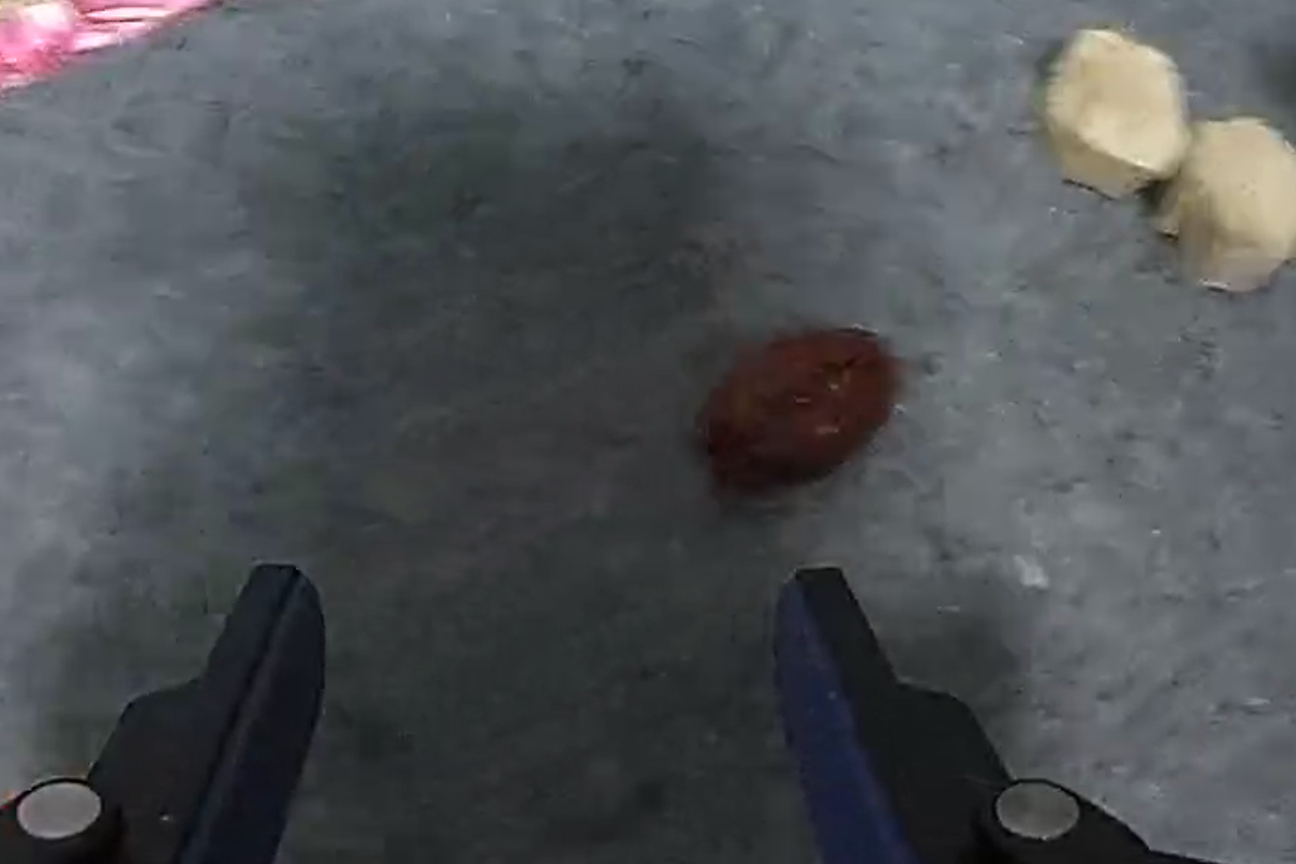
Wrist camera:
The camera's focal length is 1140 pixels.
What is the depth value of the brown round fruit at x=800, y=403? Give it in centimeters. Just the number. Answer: 14.3
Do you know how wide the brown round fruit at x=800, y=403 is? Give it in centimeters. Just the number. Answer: 1.8
